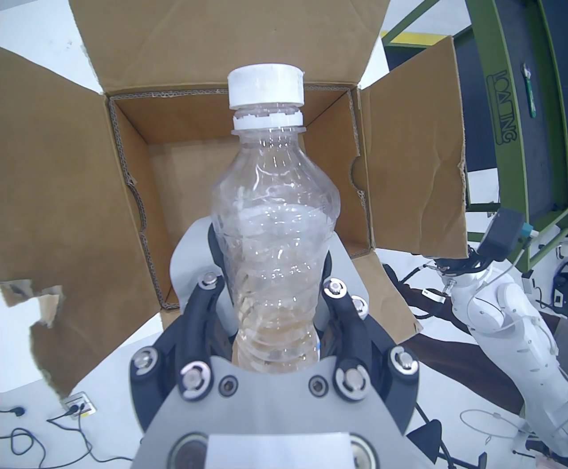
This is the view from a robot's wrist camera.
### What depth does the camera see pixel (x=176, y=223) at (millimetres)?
372 mm.

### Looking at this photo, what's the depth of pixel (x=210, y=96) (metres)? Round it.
0.24 m.

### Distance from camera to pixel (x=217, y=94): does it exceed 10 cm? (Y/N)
Y.

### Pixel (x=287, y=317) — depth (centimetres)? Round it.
11 cm.

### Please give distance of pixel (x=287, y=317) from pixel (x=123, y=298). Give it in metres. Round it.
0.17 m.

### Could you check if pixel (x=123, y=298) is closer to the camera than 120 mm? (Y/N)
N.

